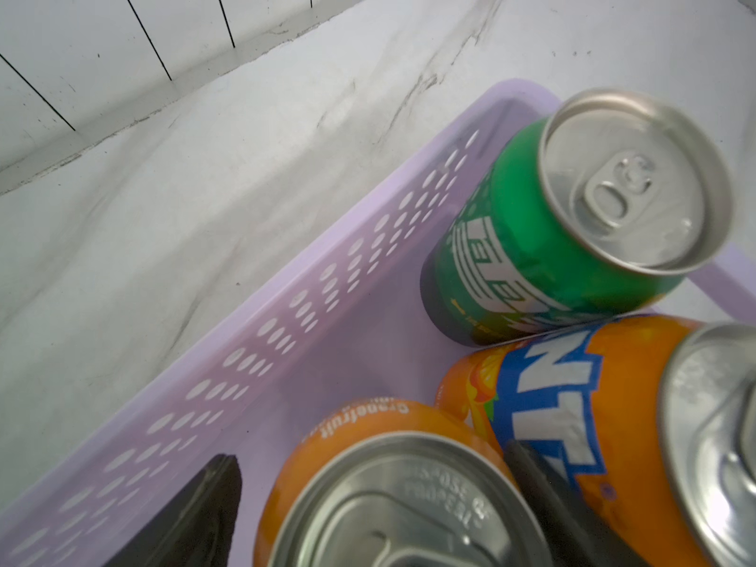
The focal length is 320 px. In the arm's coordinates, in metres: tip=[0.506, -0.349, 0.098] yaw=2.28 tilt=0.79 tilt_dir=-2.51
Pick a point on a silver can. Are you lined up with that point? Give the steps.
Silver can: at (725, 386)
Spot straight below the gripper: (353, 464)
Error right in the image ≈ 0.070 m
Error up in the image ≈ 0.019 m
Image right, in the arm's axes = (cos(yaw), sin(yaw)) = (cos(2.28), sin(2.28)) = (-0.651, 0.759)
Image up, in the arm's axes = (-sin(yaw), cos(yaw)) = (-0.759, -0.651)
Move = error right · image right + error up · image up = 0.070 · (-0.651, 0.759) + 0.019 · (-0.759, -0.651) = (-0.060, 0.041) m
Goal = tip + move = (0.506, -0.349) + (-0.060, 0.041) = (0.446, -0.308) m
Distance to move = √((-0.060)² + 0.041²) = 0.073 m
Lined up (within 0.02 m)? 0.073 ≥ 0.02, so no
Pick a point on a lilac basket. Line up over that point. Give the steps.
Lilac basket: at (332, 337)
Spot straight below the gripper: (353, 464)
Error right in the image ≈ -0.006 m
Error up in the image ≈ 0.047 m
Image right, in the arm's axes = (cos(yaw), sin(yaw)) = (cos(2.28), sin(2.28)) = (-0.651, 0.759)
Image up, in the arm's axes = (-sin(yaw), cos(yaw)) = (-0.759, -0.651)
Move = error right · image right + error up · image up = -0.006 · (-0.651, 0.759) + 0.047 · (-0.759, -0.651) = (-0.032, -0.035) m
Goal = tip + move = (0.506, -0.349) + (-0.032, -0.035) = (0.474, -0.384) m
Distance to move = √((-0.032)² + (-0.035)²) = 0.047 m
Already lined up (within 0.02 m)? 0.047 ≥ 0.02, so no
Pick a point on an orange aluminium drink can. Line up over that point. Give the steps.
Orange aluminium drink can: at (631, 398)
Spot straight below the gripper: (353, 464)
Error right in the image ≈ 0.055 m
Error up in the image ≈ 0.017 m
Image right, in the arm's axes = (cos(yaw), sin(yaw)) = (cos(2.28), sin(2.28)) = (-0.651, 0.759)
Image up, in the arm's axes = (-sin(yaw), cos(yaw)) = (-0.759, -0.651)
Move = error right · image right + error up · image up = 0.055 · (-0.651, 0.759) + 0.017 · (-0.759, -0.651) = (-0.049, 0.031) m
Goal = tip + move = (0.506, -0.349) + (-0.049, 0.031) = (0.457, -0.318) m
Distance to move = √((-0.049)² + 0.031²) = 0.058 m
Already lined up (within 0.02 m)? 0.058 ≥ 0.02, so no
